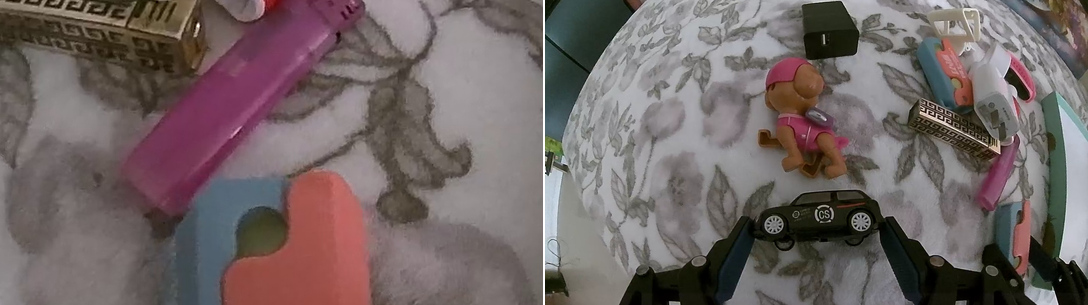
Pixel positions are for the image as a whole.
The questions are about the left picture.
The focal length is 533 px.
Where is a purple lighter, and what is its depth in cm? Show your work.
Location: (244, 88)
Opposite edges: (213, 64), (268, 115)
Size in pixels = √((268 − 213)² + (115 − 64)²) = 75 px
Real size ≈ 2.0 cm
Distance from the camera = focal length × real size / size in pixels = 533 × 2.0 / 75 = 14.2 cm
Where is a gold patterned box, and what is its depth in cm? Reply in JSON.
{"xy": [80, 13], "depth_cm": 12.9}
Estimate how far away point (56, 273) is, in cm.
12.9
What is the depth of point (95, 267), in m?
0.129
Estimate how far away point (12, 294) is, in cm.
12.7
